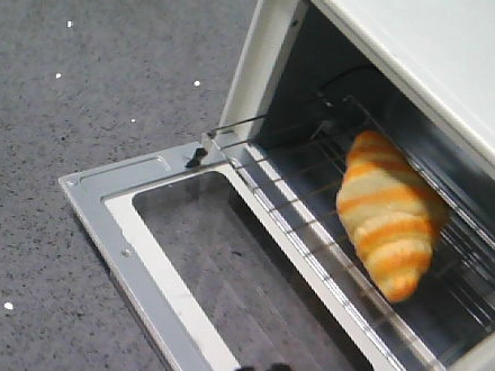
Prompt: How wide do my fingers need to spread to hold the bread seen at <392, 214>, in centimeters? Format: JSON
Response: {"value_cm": 6.7}

